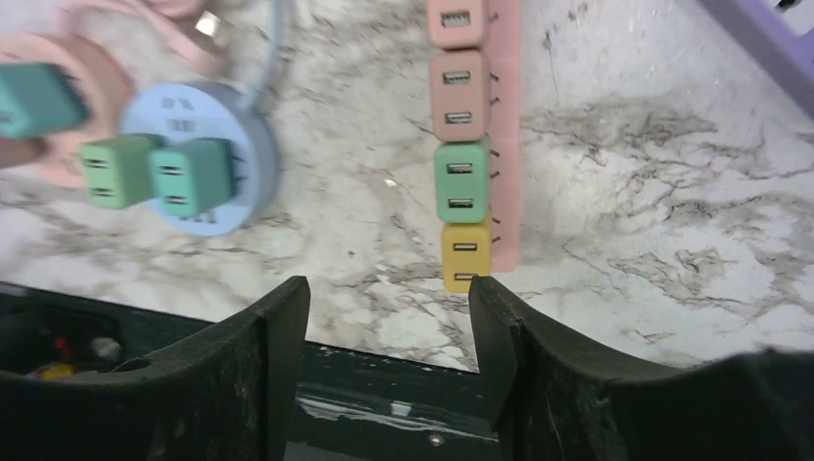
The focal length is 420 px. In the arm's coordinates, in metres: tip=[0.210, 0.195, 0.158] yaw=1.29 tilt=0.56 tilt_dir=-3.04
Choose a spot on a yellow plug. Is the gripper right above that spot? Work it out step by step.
Yellow plug: at (466, 252)
Where the gripper would land: (447, 185)
Error right in the image ≈ 0.021 m
Error up in the image ≈ -0.017 m
Image right, in the arm's axes = (cos(yaw), sin(yaw)) = (cos(1.29), sin(1.29)) = (0.277, 0.961)
Image up, in the arm's axes = (-sin(yaw), cos(yaw)) = (-0.961, 0.277)
Move = error right × image right + error up × image up = 0.021 × (0.277, 0.961) + (-0.017) × (-0.961, 0.277) = (0.022, 0.015) m
Goal = tip + move = (0.210, 0.195) + (0.022, 0.015) = (0.232, 0.210) m
Length of the move = √(0.022² + 0.015²) = 0.027 m
Lined up (within 0.02 m)? 0.027 ≥ 0.02, so no
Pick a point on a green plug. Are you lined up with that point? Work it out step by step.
Green plug: at (462, 183)
Where the gripper would land: (447, 185)
Error right in the image ≈ 0.017 m
Error up in the image ≈ 0.021 m
Image right, in the arm's axes = (cos(yaw), sin(yaw)) = (cos(1.29), sin(1.29)) = (0.277, 0.961)
Image up, in the arm's axes = (-sin(yaw), cos(yaw)) = (-0.961, 0.277)
Move = error right × image right + error up × image up = 0.017 × (0.277, 0.961) + 0.021 × (-0.961, 0.277) = (-0.015, 0.022) m
Goal = tip + move = (0.210, 0.195) + (-0.015, 0.022) = (0.195, 0.217) m
Length of the move = √((-0.015)² + 0.022²) = 0.027 m
Lined up (within 0.02 m)? 0.027 ≥ 0.02, so no
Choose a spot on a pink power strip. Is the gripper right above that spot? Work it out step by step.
Pink power strip: at (506, 124)
Where the gripper would land: (447, 185)
Error right in the image ≈ 0.036 m
Error up in the image ≈ 0.045 m
Image right, in the arm's axes = (cos(yaw), sin(yaw)) = (cos(1.29), sin(1.29)) = (0.277, 0.961)
Image up, in the arm's axes = (-sin(yaw), cos(yaw)) = (-0.961, 0.277)
Move = error right × image right + error up × image up = 0.036 × (0.277, 0.961) + 0.045 × (-0.961, 0.277) = (-0.033, 0.047) m
Goal = tip + move = (0.210, 0.195) + (-0.033, 0.047) = (0.177, 0.242) m
Length of the move = √((-0.033)² + 0.047²) = 0.057 m
Lined up (within 0.02 m)? 0.057 ≥ 0.02, so no
